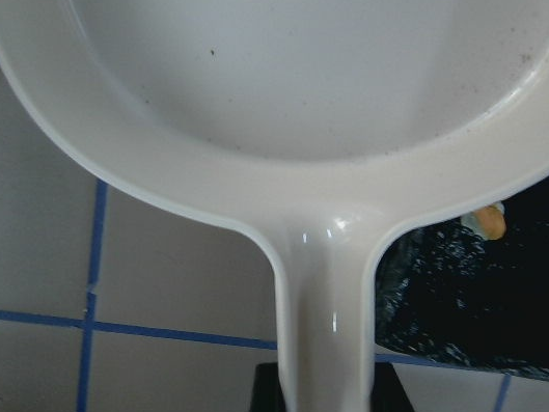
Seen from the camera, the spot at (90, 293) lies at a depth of 483 millimetres.
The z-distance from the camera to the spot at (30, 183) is 453 millimetres.
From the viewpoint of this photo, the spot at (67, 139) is 150 millimetres away.
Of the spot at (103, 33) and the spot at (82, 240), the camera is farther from the spot at (82, 240).
